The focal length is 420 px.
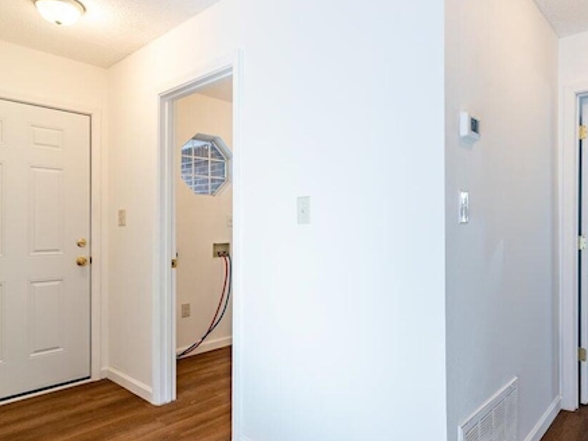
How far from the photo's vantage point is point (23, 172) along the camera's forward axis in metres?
3.14

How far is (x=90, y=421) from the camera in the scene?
2.71 metres

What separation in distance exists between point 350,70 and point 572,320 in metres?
2.10

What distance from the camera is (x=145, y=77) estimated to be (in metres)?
3.03

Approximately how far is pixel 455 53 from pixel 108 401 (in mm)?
2989

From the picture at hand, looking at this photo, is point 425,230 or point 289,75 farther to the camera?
point 289,75

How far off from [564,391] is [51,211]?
3688 millimetres

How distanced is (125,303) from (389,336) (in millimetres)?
2293

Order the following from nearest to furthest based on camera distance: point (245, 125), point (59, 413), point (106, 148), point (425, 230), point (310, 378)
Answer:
point (425, 230), point (310, 378), point (245, 125), point (59, 413), point (106, 148)

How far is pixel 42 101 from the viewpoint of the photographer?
10.5 ft

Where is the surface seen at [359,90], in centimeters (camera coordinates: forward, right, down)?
(168, 27, -52)

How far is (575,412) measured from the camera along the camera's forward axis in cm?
245

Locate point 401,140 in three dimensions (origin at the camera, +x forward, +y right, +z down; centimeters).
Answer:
(153, 40, -29)

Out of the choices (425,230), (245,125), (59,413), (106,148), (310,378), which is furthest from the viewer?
(106,148)

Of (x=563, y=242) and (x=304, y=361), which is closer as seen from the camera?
(x=304, y=361)

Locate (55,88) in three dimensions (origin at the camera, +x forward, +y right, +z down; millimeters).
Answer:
(3280, -1683, -949)

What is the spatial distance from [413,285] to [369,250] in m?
0.23

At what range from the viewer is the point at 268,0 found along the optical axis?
2.11 metres

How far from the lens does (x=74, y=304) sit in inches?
132

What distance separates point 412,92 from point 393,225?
1.60ft

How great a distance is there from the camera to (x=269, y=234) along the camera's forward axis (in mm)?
2092

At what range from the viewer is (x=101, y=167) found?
11.4 feet

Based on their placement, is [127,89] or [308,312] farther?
[127,89]
